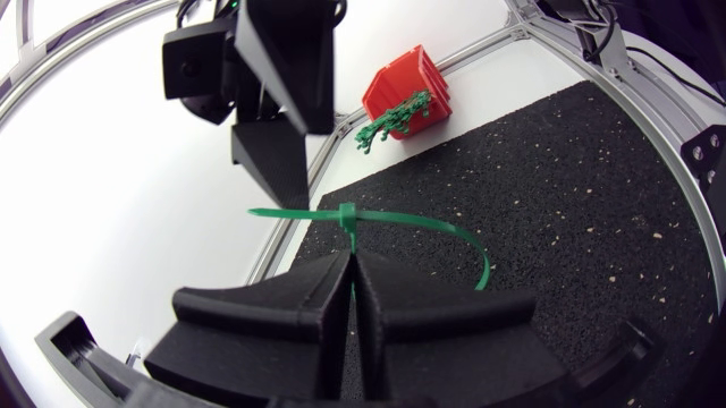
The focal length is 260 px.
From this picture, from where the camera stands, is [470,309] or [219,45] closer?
[470,309]

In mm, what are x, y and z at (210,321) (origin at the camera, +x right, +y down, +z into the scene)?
(-26, 25, 37)

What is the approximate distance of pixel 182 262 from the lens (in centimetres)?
42.0

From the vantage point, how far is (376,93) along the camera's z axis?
559 mm

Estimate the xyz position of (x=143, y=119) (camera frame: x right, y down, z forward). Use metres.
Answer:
(-0.471, -0.148, 0.424)

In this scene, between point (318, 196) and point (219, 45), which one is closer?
point (219, 45)

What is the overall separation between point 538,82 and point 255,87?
0.453 meters

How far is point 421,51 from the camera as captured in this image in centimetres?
50.6

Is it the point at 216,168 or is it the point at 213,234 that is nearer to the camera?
the point at 213,234

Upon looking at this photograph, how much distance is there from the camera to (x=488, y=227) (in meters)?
0.241

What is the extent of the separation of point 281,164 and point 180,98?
90 millimetres

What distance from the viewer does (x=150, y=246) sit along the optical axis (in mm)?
378

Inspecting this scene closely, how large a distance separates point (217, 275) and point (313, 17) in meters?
0.532

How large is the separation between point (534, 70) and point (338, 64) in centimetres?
58.4

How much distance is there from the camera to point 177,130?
49.0cm

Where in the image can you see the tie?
[455, 227]

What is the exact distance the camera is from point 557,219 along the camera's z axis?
18.4cm

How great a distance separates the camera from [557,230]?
17.7 centimetres
